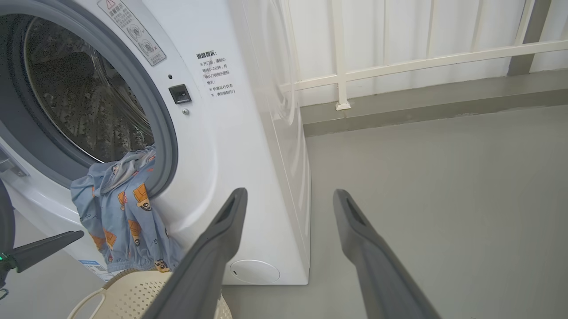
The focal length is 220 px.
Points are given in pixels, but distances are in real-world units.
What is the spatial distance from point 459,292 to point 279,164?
421 millimetres

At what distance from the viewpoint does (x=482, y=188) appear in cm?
55.8

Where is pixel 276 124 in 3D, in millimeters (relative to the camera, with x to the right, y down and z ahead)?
(-11, -48, 312)

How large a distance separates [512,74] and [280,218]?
3.910ft

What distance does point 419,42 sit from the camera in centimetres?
78.8

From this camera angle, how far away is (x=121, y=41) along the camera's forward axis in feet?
0.77

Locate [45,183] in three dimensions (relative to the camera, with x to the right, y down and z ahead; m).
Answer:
(-0.459, 0.048, 0.389)

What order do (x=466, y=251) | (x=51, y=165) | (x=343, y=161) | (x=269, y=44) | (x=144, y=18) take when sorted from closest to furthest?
(x=144, y=18)
(x=269, y=44)
(x=51, y=165)
(x=466, y=251)
(x=343, y=161)

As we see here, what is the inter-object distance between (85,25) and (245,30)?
18.1cm

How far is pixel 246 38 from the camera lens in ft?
0.73

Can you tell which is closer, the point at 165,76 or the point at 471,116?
the point at 165,76

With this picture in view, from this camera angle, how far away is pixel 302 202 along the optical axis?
1.558 ft

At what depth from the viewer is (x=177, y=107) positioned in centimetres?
26.9

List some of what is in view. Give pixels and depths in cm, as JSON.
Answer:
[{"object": "white railing", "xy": [399, 62], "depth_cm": 83.5}, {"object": "grey rubber gasket", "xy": [166, 132], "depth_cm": 29.1}, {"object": "perforated steel drum", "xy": [84, 102], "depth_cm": 50.2}]

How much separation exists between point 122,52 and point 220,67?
12.4 centimetres

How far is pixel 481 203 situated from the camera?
20.68 inches

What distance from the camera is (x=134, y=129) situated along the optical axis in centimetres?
58.5

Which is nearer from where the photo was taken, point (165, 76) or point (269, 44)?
point (165, 76)
